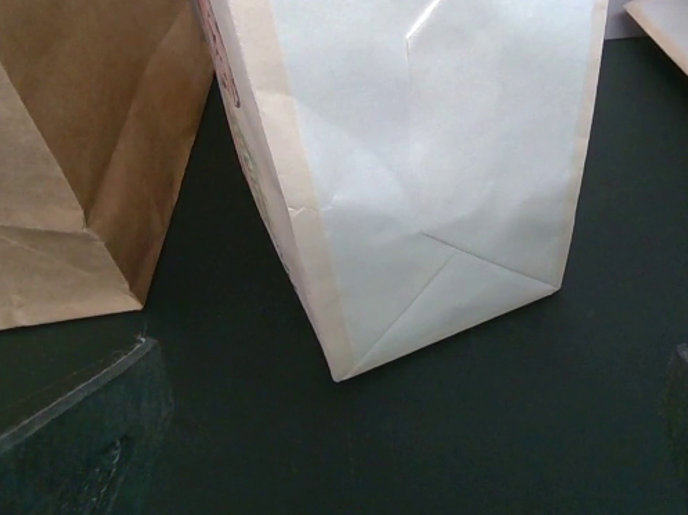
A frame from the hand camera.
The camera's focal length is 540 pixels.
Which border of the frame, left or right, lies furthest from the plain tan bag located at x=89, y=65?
right
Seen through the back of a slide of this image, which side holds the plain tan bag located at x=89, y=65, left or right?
right
